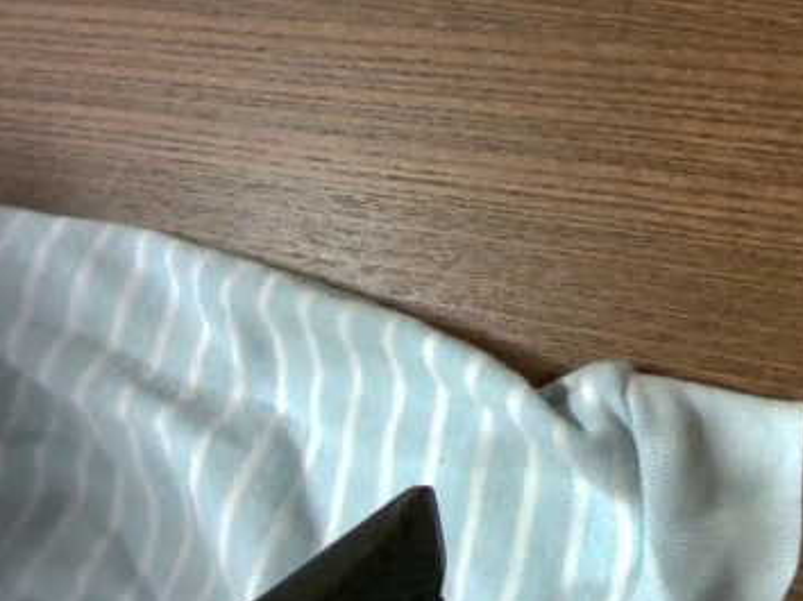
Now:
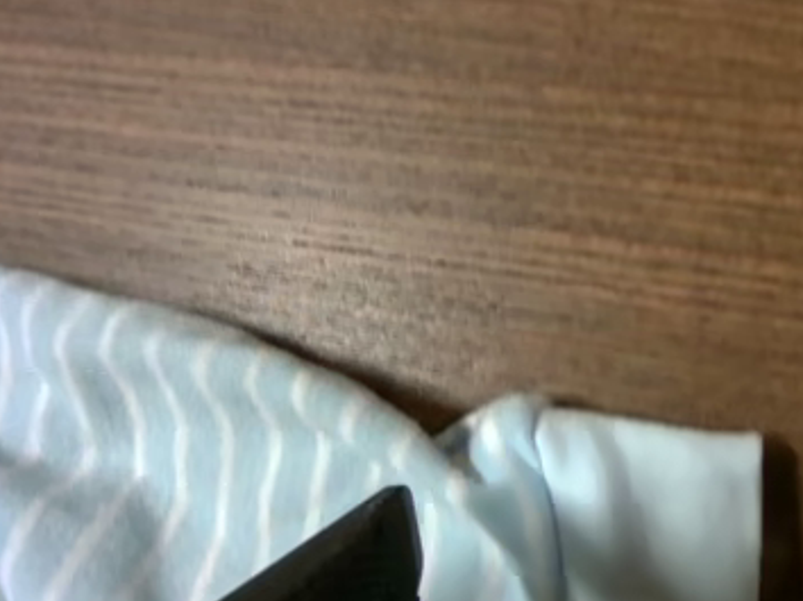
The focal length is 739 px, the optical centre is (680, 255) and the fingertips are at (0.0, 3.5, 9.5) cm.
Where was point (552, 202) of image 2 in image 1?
[608, 141]
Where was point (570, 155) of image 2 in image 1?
[622, 101]
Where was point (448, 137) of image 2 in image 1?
[517, 87]
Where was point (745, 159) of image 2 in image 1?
[769, 104]
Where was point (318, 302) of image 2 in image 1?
[411, 227]
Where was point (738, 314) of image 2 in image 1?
[764, 231]
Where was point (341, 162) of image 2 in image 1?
[426, 109]
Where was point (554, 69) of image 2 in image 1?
[607, 28]
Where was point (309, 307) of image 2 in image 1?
[403, 231]
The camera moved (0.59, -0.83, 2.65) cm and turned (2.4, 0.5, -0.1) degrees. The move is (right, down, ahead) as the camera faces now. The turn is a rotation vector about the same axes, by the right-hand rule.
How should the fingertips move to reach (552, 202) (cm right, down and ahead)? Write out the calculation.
Same point in image 1: (608, 141)
Lens distortion: small
Without the rotation = (608, 141) rotated by (-2.4, -0.5, 0.1) degrees = (602, 172)
Shift in x = 602 - 552 = 50 px
Pixels from centre = 602 - 680 = -78 px
Depth = (focal length × move right - pixels from centre × move ahead) / shift = (739 × 0.59 - (-78) × 2.65) / 50 = (436.01 - (-206.7)) / 50 = 642.71 / 50 = 12.9 cm
Right of the camera = (x - centre x) × depth / focal length = (552 - 680) × 12.9 / 739 = -2.2 cm
Down from the camera = (y - centre y) × depth / focal length = (202 - 255) × 12.9 / 739 = -0.9 cm
From the fingertips = (right, down, depth) - fingertips = (-2.2, -0.9, 12.9) - (0.0, 3.5, 9.5) = (-2.2, -4.4, 3.4) cm
Would the fingertips close on that exact spot? no
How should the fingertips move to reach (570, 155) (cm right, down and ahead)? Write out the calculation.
Same point in image 1: (622, 101)
Lens distortion: small
Without the rotation = (622, 101) rotated by (-2.4, -0.5, 0.1) degrees = (616, 133)
Shift in x = 616 - 570 = 46 px
Pixels from centre = 616 - 680 = -64 px
Depth = (focal length × move right - pixels from centre × move ahead) / shift = (739 × 0.59 - (-64) × 2.65) / 46 = (436.01 - (-169.6)) / 46 = 605.61 / 46 = 13.2 cm
Right of the camera = (x - centre x) × depth / focal length = (570 - 680) × 13.2 / 739 = -2.0 cm
Down from the camera = (y - centre y) × depth / focal length = (155 - 255) × 13.2 / 739 = -1.8 cm
From the fingertips = (right, down, depth) - fingertips = (-2.0, -1.8, 13.2) - (0.0, 3.5, 9.5) = (-2.0, -5.3, 3.7) cm
Would the fingertips close on that exact spot? no
